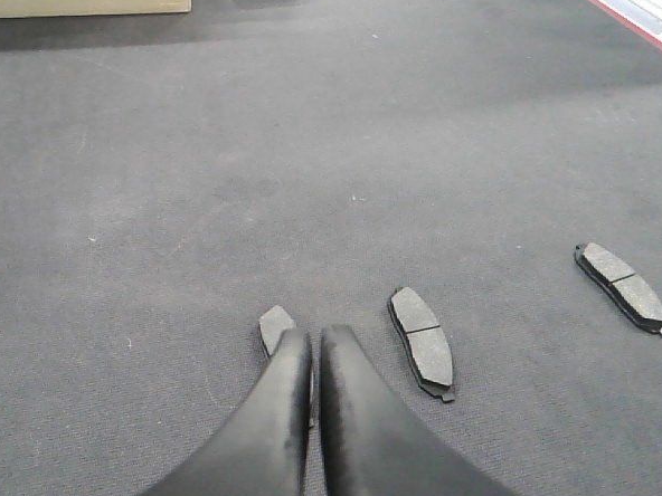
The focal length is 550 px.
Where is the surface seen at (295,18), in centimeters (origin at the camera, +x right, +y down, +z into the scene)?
(-6.1, -40.1, 95.3)

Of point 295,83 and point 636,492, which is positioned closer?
point 636,492

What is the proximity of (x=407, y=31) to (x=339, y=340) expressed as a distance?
2.986 ft

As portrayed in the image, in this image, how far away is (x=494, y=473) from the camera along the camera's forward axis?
1.347 feet

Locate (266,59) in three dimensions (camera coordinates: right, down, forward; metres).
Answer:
(-0.098, -0.289, 0.838)

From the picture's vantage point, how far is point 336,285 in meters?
0.526

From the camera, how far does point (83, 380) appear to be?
44.3 cm

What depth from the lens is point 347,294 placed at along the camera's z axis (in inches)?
20.43

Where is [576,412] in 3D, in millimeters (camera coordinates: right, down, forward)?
(192, 129, 448)

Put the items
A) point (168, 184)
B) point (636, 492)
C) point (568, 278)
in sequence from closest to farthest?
point (636, 492) → point (568, 278) → point (168, 184)

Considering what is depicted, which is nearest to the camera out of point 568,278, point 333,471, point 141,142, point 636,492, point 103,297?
point 333,471

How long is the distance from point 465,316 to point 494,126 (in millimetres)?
331

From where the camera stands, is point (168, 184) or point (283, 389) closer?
point (283, 389)

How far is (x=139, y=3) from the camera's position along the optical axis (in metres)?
0.921

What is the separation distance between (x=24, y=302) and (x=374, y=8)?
2.565ft

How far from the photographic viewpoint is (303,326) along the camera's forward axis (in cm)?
48.9

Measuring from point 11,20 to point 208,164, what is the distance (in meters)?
0.536

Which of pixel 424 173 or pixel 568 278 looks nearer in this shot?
pixel 568 278

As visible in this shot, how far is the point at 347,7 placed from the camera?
3.264ft

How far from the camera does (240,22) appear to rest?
928 millimetres

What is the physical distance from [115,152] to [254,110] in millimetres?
188

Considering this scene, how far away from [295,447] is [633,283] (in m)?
0.532

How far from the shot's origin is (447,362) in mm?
458
